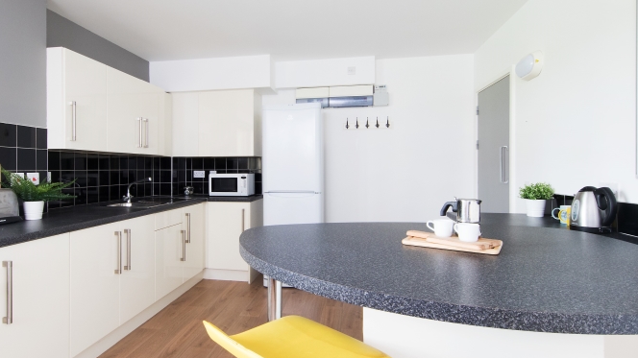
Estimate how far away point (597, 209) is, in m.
1.851
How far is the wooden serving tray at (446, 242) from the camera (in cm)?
125.5
